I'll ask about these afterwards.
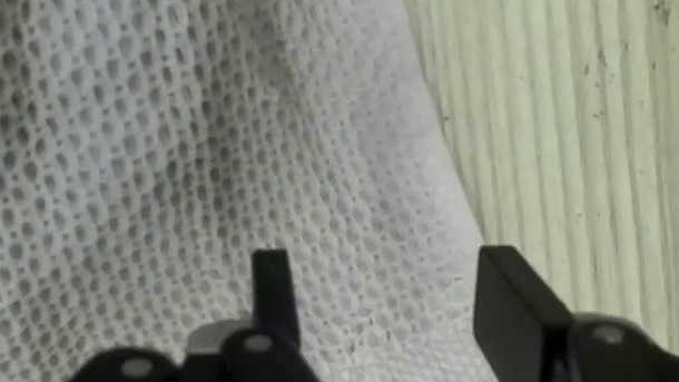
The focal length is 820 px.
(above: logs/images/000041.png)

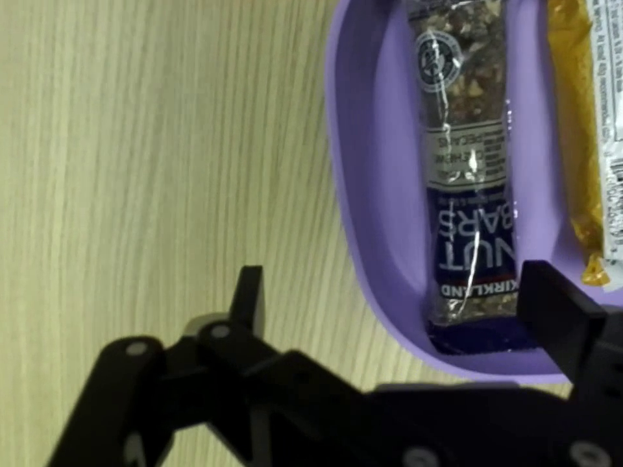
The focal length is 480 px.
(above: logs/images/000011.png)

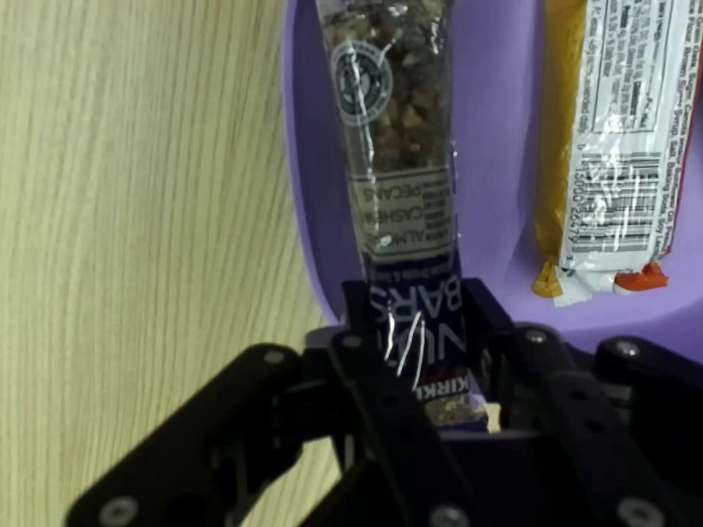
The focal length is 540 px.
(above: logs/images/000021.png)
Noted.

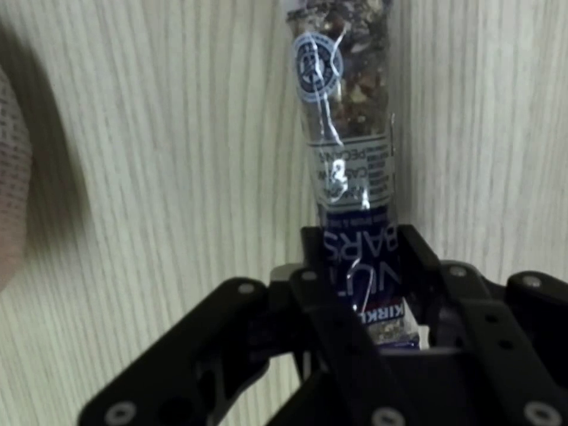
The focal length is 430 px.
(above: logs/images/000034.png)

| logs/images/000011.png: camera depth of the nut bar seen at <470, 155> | 19.1 centimetres |
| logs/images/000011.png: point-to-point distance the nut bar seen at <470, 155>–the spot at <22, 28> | 19.3 centimetres |
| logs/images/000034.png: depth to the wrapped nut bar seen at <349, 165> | 14.5 centimetres |
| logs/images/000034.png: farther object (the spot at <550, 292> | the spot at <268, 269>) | The spot at <268, 269> |
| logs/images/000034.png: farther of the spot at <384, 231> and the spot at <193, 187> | The spot at <193, 187> |
